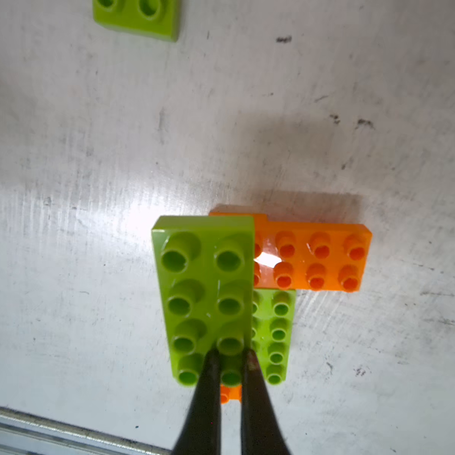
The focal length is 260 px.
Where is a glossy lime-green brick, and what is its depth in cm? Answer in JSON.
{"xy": [204, 291], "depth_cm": 8.8}
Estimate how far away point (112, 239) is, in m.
0.150
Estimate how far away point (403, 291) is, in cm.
16.1
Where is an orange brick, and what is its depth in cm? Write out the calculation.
Location: (310, 260)
Endpoints: (286, 289), (291, 222)
Span in the image = sqrt((291 - 286)^2 + (289 - 222)^2) = 67 px
True span: about 3.2 cm
Depth = focal length * true span / span in the image = 260 * 3.2 / 67 = 12.4 cm
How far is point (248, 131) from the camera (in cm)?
12.9
